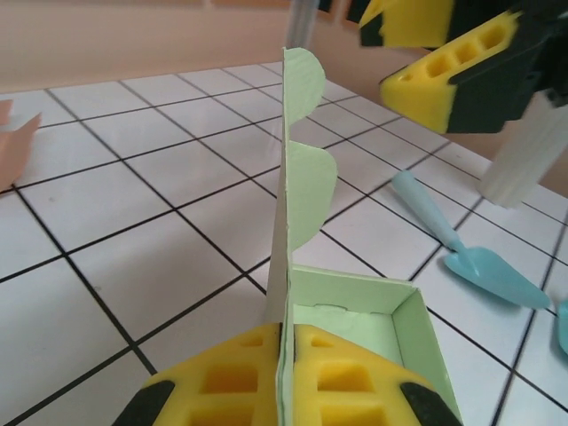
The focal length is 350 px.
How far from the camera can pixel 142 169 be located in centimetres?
37.4

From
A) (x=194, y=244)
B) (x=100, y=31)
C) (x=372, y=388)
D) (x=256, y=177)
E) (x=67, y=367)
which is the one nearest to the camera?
(x=372, y=388)

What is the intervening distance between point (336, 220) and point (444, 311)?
133 mm

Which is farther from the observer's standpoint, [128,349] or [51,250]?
[51,250]

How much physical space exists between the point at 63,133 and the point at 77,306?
0.800ft

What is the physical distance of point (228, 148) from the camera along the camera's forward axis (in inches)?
17.39

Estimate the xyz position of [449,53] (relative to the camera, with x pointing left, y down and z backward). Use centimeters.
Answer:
(-8.0, -7.7, -16.5)

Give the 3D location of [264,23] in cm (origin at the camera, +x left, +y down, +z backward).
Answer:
(3.8, -40.1, -73.0)

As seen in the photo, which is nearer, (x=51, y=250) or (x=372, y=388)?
(x=372, y=388)

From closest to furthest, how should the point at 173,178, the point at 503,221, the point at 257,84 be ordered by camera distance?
the point at 173,178 → the point at 503,221 → the point at 257,84

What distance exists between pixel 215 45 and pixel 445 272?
578 mm

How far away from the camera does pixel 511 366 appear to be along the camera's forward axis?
0.896 ft

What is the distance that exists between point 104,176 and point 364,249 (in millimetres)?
271

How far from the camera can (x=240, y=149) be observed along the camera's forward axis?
44.5 centimetres

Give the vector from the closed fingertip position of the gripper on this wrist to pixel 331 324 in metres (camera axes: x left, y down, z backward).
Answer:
(-0.035, 0.046, -0.164)

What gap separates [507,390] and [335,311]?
138mm

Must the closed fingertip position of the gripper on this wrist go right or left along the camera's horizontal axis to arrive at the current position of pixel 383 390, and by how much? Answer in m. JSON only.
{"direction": "right", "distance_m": 0.016}

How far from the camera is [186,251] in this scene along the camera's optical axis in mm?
299

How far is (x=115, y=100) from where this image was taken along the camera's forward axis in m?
0.479

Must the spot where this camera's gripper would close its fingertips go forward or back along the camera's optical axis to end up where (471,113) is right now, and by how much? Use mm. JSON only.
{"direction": "forward", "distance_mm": 82}

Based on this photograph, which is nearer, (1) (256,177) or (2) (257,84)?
(1) (256,177)

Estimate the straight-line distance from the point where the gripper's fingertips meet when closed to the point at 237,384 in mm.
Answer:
24

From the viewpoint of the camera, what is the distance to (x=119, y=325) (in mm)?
237

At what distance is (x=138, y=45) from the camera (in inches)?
22.10

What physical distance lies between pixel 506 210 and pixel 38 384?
20.52 inches

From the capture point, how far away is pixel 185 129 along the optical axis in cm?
45.8

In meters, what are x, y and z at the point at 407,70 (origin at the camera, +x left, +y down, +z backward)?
(-0.063, -0.072, -0.175)
